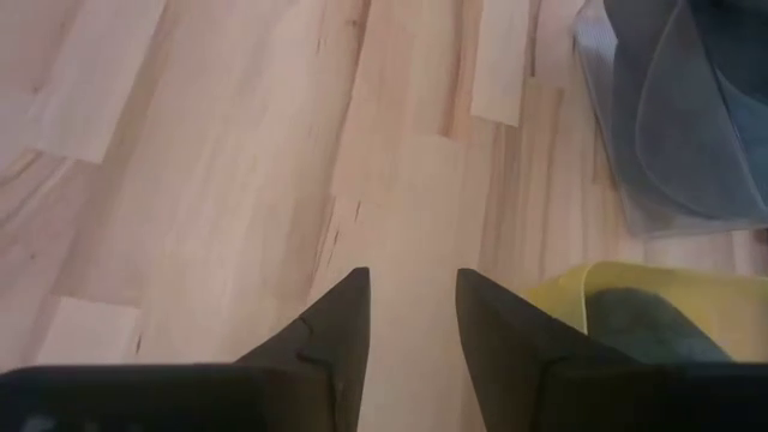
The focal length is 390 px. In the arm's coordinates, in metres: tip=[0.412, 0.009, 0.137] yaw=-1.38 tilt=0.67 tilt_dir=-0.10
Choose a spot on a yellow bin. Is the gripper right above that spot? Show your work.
Yellow bin: pixel (564, 294)
Spot straight below the gripper: (347, 309)
Error right in the image: about 0.123 m
Error up in the image: about 0.007 m
Image right, in the arm's axes = (cos(yaw), sin(yaw)) = (cos(-1.38), sin(-1.38)) = (0.190, -0.982)
Image up, in the arm's axes = (-sin(yaw), cos(yaw)) = (0.982, 0.190)
Move = error right * image right + error up * image up = 0.123 * (0.190, -0.982) + 0.007 * (0.982, 0.190) = (0.030, -0.119) m
Target = tip + move = (0.412, 0.009) + (0.030, -0.119) = (0.442, -0.110) m
Length of the move = sqrt(0.030^2 + (-0.119)^2) = 0.123 m
Lined up (within 0.02 m)? 0.123 >= 0.02, so no
